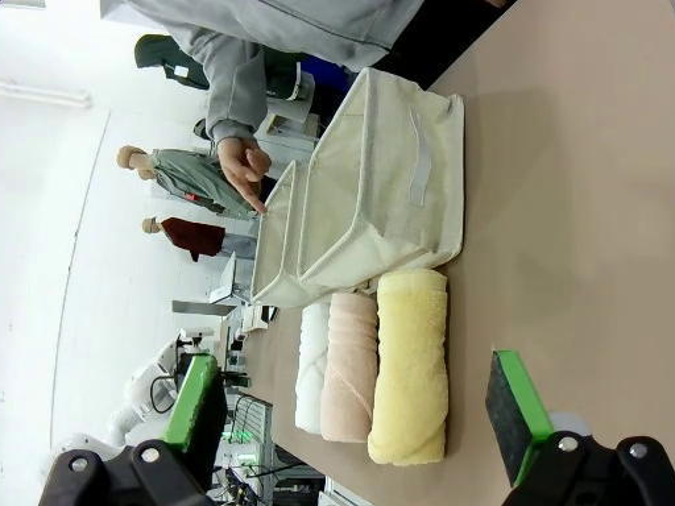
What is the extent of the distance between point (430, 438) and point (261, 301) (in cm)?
56.8

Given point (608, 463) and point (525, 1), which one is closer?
point (608, 463)

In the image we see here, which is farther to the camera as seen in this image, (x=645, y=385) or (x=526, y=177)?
(x=526, y=177)

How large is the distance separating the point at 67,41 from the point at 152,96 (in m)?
1.260

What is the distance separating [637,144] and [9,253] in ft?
17.583

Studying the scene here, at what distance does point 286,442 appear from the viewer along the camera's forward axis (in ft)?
3.558

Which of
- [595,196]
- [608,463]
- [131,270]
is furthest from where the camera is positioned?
[131,270]

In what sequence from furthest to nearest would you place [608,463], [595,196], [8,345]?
[8,345], [595,196], [608,463]

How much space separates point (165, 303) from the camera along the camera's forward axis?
4754 millimetres

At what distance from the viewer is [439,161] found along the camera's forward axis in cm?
54.5

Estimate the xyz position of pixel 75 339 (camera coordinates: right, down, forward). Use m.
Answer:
(-2.613, 0.866, 4.251)

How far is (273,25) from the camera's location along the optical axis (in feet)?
2.166

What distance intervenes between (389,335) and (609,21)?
0.390 meters

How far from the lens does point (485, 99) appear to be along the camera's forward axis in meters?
0.525

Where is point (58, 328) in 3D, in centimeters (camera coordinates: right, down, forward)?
(-279.4, 76.6, 420.9)

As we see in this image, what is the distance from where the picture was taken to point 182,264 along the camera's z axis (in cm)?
498.2

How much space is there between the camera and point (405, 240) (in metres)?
0.503

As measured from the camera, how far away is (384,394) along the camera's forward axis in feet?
1.625

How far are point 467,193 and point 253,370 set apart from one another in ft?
7.718

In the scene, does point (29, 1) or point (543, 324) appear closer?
point (543, 324)

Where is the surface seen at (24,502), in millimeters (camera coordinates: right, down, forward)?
(-3041, 2401, 3461)

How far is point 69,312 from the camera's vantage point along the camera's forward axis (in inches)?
169.58

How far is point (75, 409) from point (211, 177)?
2.934 meters
